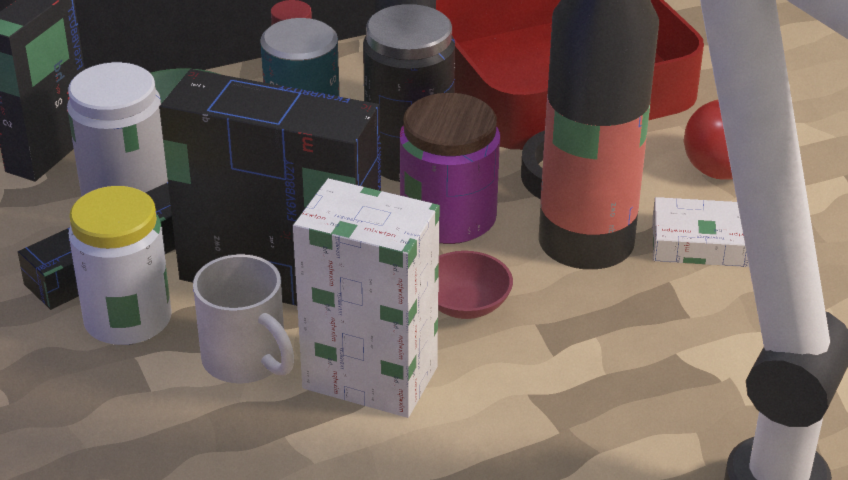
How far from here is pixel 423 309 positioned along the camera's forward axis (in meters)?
1.250

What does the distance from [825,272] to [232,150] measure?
53.9 cm

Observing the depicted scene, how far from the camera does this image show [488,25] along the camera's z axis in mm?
1731

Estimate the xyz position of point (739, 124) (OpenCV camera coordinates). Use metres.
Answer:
(0.200, -0.073, 1.015)

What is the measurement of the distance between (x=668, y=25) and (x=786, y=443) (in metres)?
0.645

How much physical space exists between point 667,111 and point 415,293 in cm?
50.5

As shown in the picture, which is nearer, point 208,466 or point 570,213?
point 208,466

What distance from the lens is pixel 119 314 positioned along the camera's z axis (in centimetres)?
132.0

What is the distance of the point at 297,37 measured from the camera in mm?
1530

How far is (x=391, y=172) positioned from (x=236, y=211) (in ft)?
0.727

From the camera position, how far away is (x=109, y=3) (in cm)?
190.5

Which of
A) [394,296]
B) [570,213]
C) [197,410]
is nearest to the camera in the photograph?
[394,296]

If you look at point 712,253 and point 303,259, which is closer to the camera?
point 303,259

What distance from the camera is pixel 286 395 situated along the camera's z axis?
1.302 metres

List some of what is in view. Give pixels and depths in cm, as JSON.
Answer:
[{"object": "jar", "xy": [119, 265], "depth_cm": 128.9}]

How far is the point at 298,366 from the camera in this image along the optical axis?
133.0 cm

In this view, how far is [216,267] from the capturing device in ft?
4.316

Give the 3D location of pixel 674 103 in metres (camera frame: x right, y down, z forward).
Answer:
(0.253, -0.138, 1.618)
